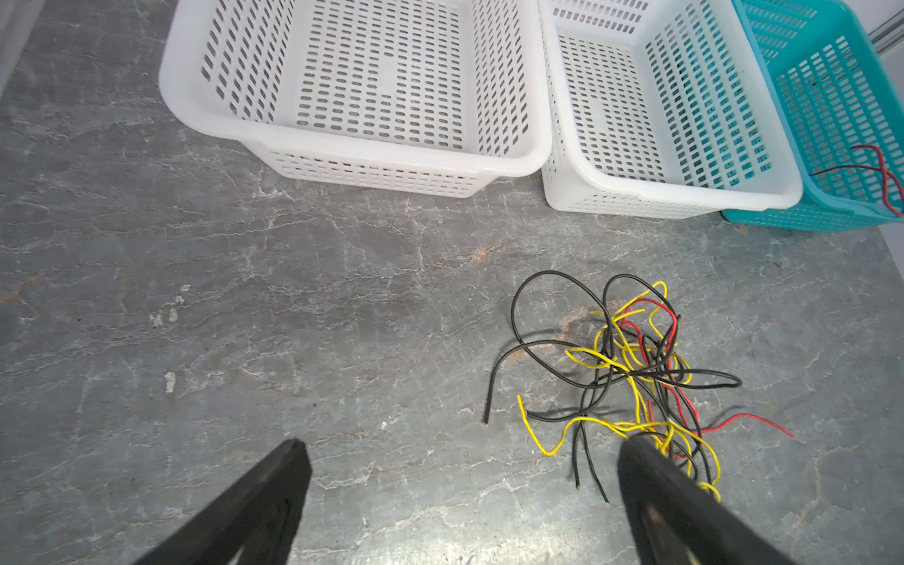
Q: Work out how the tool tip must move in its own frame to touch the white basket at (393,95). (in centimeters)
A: left: 6.6 centimeters, up: 9.9 centimeters, forward: 33.7 centimeters
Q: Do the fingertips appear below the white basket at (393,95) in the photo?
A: yes
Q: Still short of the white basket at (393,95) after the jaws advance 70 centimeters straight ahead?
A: no
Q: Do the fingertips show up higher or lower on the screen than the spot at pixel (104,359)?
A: lower
